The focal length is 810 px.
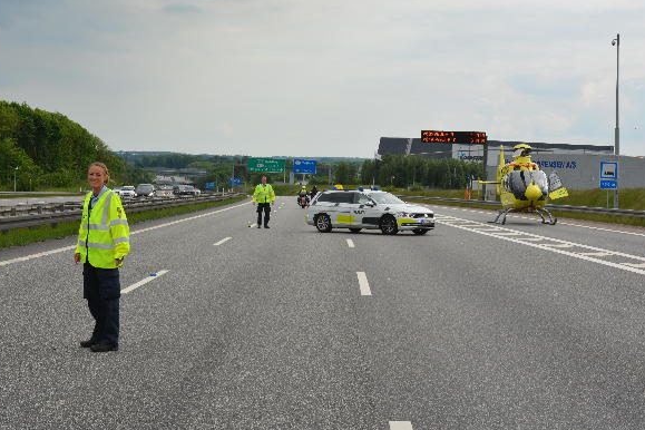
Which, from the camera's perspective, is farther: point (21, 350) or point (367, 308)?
point (367, 308)

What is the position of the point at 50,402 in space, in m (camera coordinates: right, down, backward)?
(-1.81, 1.25, -5.40)

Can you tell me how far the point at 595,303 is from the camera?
1013 cm

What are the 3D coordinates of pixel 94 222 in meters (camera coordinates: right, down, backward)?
(-2.04, 0.07, -7.28)

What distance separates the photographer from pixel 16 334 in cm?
781

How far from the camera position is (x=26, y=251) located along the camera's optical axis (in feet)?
56.1

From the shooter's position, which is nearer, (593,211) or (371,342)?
(371,342)

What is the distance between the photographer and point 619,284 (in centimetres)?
1212

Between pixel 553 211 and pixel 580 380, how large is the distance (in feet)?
118

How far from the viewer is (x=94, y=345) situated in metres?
7.10

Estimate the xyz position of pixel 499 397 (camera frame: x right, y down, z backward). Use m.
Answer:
(1.22, 1.26, -5.55)

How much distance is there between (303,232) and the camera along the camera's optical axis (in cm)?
2517

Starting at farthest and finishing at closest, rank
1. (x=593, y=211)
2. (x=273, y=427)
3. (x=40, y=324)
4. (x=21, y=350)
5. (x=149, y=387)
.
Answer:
(x=593, y=211) → (x=40, y=324) → (x=21, y=350) → (x=149, y=387) → (x=273, y=427)

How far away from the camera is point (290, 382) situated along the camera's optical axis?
236 inches

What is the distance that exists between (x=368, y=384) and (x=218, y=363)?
4.51 feet

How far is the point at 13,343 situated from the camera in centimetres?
737

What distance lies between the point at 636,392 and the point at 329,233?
19293 mm

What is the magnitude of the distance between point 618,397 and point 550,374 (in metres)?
0.72

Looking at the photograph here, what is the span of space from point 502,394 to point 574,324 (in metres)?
3.25

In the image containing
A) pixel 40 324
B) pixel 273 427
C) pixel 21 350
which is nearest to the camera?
pixel 273 427

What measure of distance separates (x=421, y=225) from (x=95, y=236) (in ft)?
57.1

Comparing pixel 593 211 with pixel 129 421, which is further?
pixel 593 211

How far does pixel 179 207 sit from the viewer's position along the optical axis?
140ft
